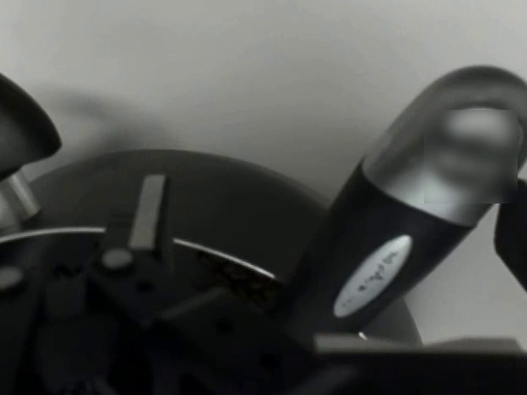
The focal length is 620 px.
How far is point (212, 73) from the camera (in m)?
0.304
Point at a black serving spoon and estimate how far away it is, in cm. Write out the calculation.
Pixel: (413, 214)
Edges: (363, 157), (450, 252)
Apparent size = sqrt((450 - 363)**2 + (252 - 157)**2) = 129 px
Actual size ~ 3.1 cm
Depth = focal length * actual size / apparent size = 620 * 3.1 / 129 = 14.9 cm
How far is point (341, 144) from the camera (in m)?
0.304
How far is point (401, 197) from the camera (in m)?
0.151
